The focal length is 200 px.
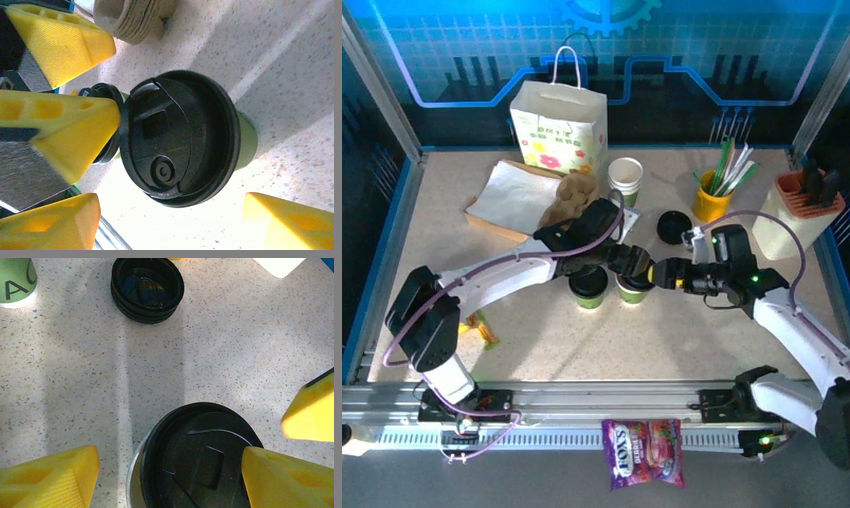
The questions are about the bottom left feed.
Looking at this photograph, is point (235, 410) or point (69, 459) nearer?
point (69, 459)

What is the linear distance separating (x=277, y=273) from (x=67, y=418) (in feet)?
1.330

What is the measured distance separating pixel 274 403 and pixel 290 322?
150mm

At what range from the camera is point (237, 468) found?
123 mm

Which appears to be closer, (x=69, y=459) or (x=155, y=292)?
(x=69, y=459)

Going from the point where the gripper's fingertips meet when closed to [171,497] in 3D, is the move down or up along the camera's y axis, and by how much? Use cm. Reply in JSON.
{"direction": "down", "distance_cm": 2.8}

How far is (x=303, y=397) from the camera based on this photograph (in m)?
0.146

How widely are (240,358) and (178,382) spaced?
0.340ft

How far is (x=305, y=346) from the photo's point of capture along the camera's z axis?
33.4 centimetres

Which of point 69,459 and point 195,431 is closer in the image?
point 69,459

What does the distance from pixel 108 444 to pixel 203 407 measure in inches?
5.32

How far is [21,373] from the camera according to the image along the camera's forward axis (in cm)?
22.3

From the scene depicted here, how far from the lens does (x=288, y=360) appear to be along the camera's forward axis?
1.040ft

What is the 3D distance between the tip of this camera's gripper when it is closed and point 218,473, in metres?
0.044

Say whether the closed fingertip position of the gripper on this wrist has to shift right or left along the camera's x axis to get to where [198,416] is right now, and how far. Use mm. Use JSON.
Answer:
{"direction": "right", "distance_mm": 19}

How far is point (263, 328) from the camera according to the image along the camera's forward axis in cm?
32.2

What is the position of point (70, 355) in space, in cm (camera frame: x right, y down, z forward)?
(-11.5, -3.3, 24.1)

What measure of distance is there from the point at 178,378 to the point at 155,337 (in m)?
0.064

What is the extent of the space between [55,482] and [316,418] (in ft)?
0.511

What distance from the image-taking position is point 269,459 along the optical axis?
7.5 cm

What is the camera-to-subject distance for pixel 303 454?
27.8 cm

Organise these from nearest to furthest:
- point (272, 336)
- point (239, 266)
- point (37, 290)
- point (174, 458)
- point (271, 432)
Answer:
point (174, 458)
point (37, 290)
point (271, 432)
point (272, 336)
point (239, 266)

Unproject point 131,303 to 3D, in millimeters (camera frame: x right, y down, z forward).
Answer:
(-41, -91, 231)

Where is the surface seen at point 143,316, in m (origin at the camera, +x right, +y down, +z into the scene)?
(-0.028, -0.080, 0.243)

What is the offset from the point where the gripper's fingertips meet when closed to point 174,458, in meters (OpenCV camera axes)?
(0.003, 0.008, 0.021)

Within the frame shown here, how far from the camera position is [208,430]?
124 millimetres

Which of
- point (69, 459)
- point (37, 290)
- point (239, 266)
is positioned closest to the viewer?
point (69, 459)
